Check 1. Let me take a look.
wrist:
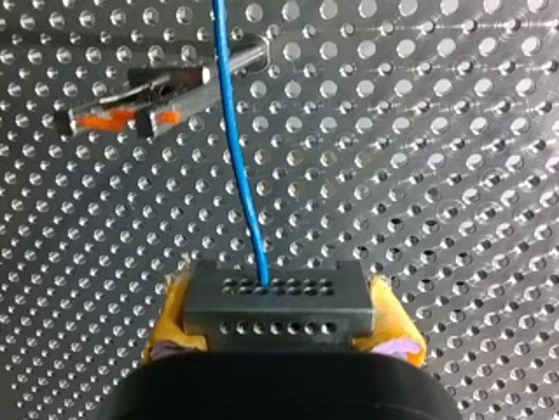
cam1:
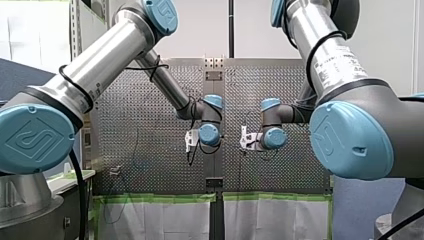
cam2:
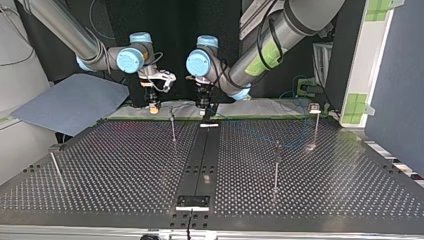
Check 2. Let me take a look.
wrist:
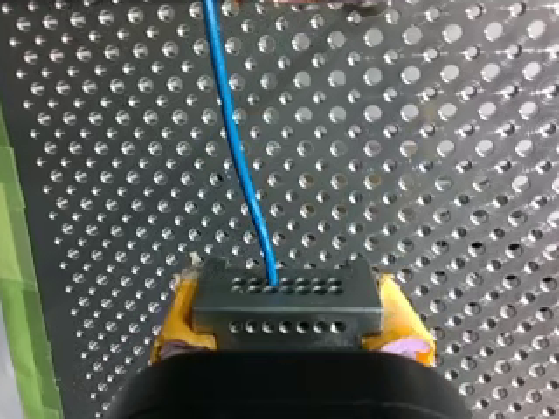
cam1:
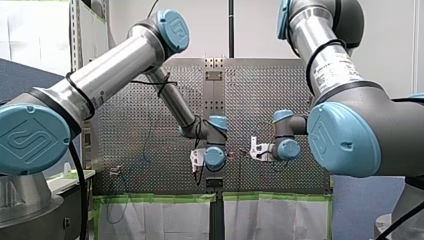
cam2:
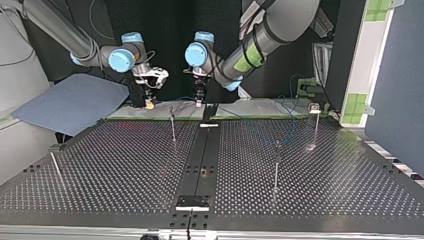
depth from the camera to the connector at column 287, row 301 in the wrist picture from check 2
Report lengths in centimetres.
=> Maybe 11.2cm.
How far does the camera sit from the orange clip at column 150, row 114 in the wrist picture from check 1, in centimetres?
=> That's 14.2cm.
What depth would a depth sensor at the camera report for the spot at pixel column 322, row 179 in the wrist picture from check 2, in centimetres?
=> Close to 31.9cm.
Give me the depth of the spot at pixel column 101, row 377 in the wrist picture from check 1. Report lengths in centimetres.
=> The depth is 41.8cm.
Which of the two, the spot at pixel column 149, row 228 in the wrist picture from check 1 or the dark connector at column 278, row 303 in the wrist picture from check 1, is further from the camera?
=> It's the spot at pixel column 149, row 228 in the wrist picture from check 1.
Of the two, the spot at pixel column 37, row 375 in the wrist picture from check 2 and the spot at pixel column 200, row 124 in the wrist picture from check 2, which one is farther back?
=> Looks like the spot at pixel column 37, row 375 in the wrist picture from check 2.
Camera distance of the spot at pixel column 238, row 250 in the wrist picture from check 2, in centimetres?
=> I'd say 35.5cm.
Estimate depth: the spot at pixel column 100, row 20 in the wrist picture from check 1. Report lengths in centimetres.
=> The camera is 30.5cm from the spot at pixel column 100, row 20 in the wrist picture from check 1.
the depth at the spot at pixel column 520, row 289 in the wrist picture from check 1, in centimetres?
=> 31.6cm or so.
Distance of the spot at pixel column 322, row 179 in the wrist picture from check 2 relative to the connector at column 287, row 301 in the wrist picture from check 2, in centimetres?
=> About 21.2cm apart.
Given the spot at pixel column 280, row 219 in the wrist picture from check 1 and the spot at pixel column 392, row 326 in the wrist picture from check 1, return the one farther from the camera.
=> That's the spot at pixel column 280, row 219 in the wrist picture from check 1.
